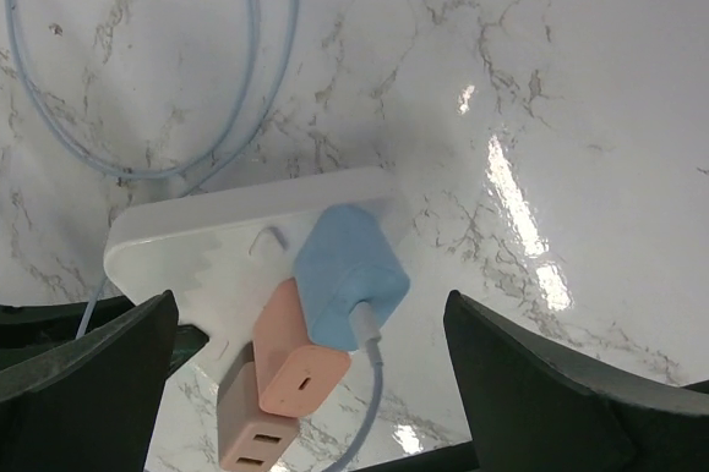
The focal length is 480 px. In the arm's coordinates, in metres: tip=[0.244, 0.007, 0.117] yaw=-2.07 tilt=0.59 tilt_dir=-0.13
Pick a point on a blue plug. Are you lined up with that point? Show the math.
Blue plug: pixel (348, 267)
Spot straight below the gripper: (322, 281)
Error right in the picture ≈ 0.010 m
Error up in the picture ≈ 0.008 m
Picture right, in the arm's axes = (cos(yaw), sin(yaw)) = (cos(-2.07), sin(-2.07)) = (-0.479, -0.878)
Picture up, in the arm's axes = (-sin(yaw), cos(yaw)) = (0.878, -0.479)
Move = error right · picture right + error up · picture up = 0.010 · (-0.479, -0.878) + 0.008 · (0.878, -0.479) = (0.002, -0.013) m
New position = tip + move = (0.244, 0.007) + (0.002, -0.013) = (0.246, -0.006) m
Length of the move = √(0.002² + (-0.013)²) = 0.013 m
Lined up (within 0.02 m)? 0.013 < 0.02, so yes
